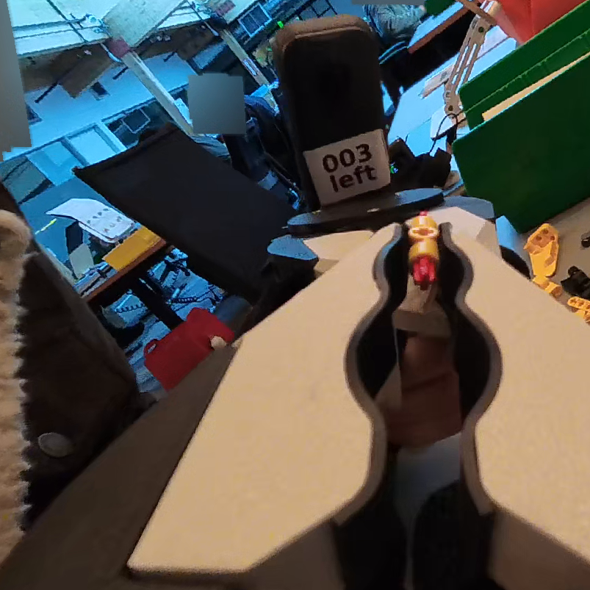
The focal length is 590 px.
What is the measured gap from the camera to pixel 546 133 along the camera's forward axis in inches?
16.49

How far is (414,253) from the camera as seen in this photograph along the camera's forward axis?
0.131m

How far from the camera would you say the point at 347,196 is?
29.5 cm

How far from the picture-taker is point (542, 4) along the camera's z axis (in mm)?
850

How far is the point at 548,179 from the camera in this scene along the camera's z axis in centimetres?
44.0

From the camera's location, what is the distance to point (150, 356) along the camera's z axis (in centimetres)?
341.2

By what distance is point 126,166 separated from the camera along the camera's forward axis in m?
1.245
